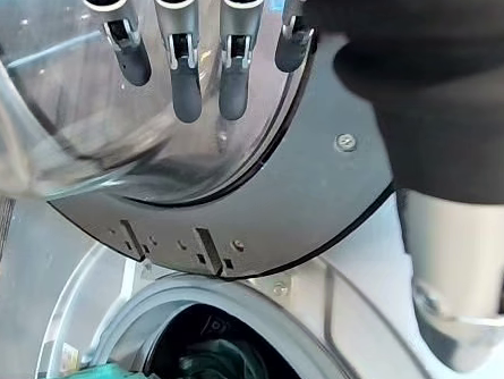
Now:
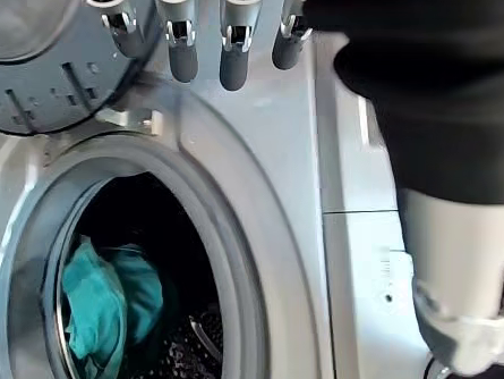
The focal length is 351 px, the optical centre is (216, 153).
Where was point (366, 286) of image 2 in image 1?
out of view
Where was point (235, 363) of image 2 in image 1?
out of view
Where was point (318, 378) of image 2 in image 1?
out of view
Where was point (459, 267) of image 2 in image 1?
on the gripper
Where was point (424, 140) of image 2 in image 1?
on the gripper
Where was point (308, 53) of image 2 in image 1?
out of view
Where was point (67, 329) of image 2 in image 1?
out of view
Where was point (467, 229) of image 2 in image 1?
on the gripper
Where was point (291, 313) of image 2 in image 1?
out of view
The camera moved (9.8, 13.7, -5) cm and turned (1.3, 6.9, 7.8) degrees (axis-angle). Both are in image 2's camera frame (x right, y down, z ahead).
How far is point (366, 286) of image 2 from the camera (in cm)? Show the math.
Match in image 1: out of view, so can't triangulate
Depth: about 22.1 cm
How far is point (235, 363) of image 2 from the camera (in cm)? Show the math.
Match in image 1: out of view, so can't triangulate
Depth: about 26.3 cm
